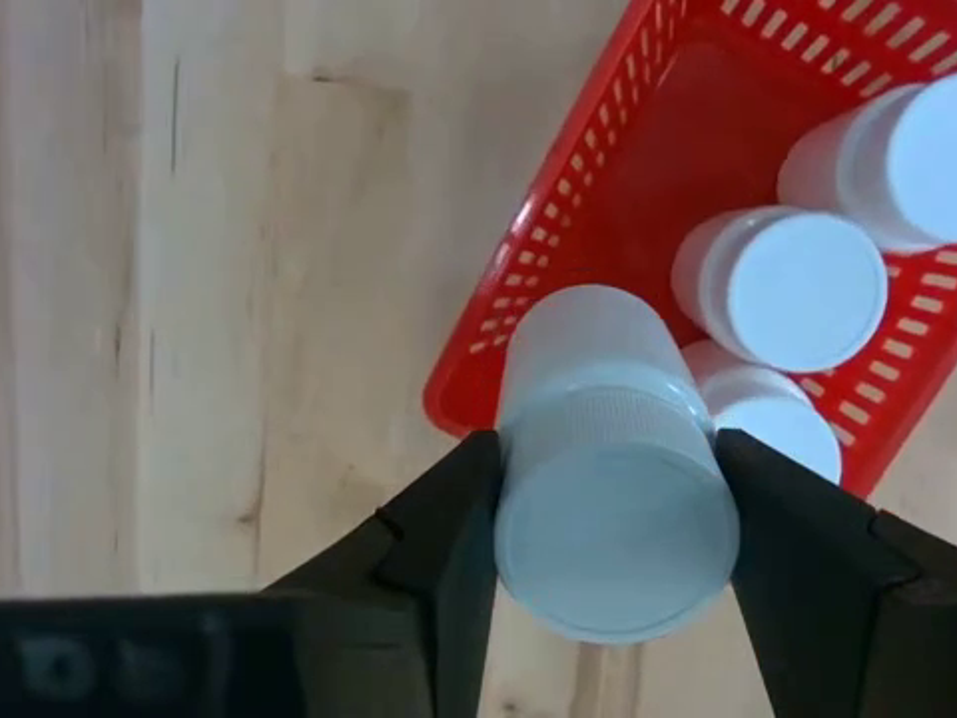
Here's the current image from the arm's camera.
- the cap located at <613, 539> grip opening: 33 millimetres
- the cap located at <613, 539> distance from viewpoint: 90 millimetres
